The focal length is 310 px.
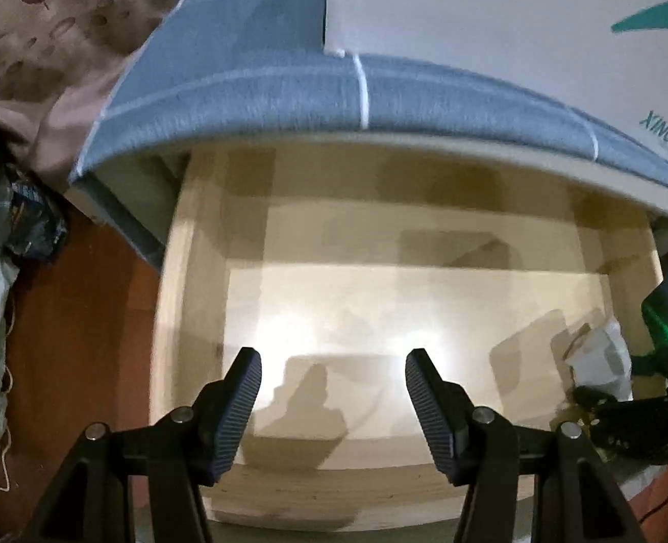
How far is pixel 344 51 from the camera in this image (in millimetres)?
122

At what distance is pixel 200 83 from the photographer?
108 mm

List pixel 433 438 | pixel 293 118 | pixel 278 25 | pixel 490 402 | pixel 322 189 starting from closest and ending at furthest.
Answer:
pixel 433 438, pixel 293 118, pixel 278 25, pixel 490 402, pixel 322 189

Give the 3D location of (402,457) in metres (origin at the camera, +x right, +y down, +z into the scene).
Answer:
(0.051, 0.137, 0.199)

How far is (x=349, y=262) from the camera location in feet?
0.793

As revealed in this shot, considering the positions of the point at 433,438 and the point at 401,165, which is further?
the point at 401,165

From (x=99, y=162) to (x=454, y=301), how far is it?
25.0 centimetres

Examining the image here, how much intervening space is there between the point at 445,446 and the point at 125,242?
27.82 inches

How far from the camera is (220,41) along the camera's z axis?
127 millimetres

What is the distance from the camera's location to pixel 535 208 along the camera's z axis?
269mm

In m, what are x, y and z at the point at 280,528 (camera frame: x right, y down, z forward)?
(-0.027, 0.131, 0.118)

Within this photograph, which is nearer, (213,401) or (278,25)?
(213,401)

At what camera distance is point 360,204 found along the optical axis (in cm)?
25.7

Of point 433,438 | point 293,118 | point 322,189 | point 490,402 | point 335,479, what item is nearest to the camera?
point 433,438

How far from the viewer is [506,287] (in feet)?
0.796

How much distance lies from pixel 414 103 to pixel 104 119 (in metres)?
0.143

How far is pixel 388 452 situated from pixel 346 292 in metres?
0.126

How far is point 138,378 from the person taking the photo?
1.609 ft

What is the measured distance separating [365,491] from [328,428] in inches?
2.43

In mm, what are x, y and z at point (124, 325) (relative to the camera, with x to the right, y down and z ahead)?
(-418, 109, 520)

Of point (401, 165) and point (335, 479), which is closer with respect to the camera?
point (335, 479)

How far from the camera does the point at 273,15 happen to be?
5.38 inches
